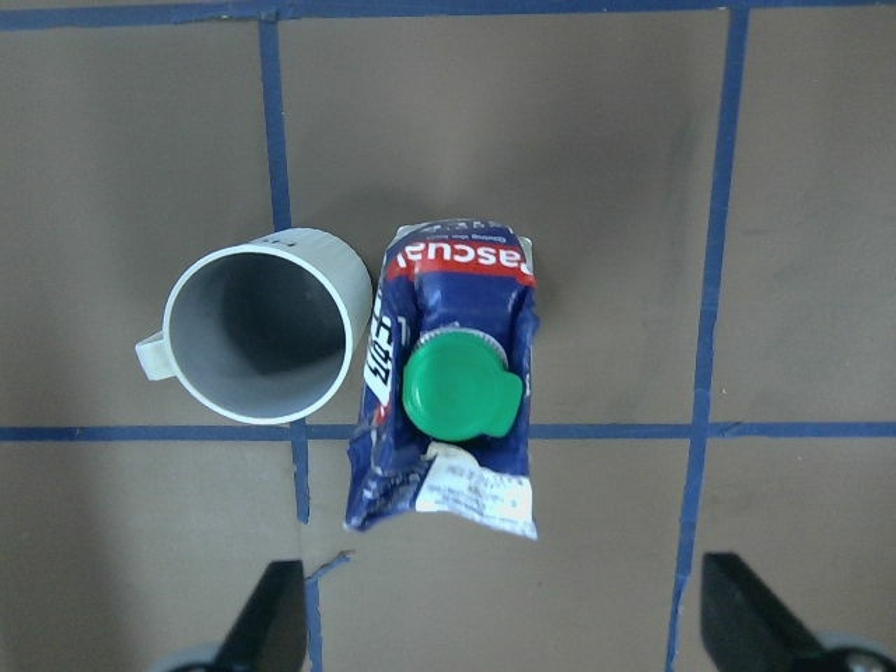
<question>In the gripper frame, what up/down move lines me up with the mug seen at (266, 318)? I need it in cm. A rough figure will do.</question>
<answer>The TCP, moving up or down in the end effector's frame to center on the mug seen at (266, 318), needs to go 5 centimeters up.</answer>
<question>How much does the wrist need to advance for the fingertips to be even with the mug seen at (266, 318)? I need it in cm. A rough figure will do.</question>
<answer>Moving straight along its axis, the tool tip reaches the level of the mug seen at (266, 318) after 22 centimeters.</answer>
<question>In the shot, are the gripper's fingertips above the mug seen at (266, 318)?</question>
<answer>No.</answer>
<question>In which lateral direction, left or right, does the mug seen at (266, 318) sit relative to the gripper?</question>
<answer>Measured against the claw, the mug seen at (266, 318) lies left.</answer>
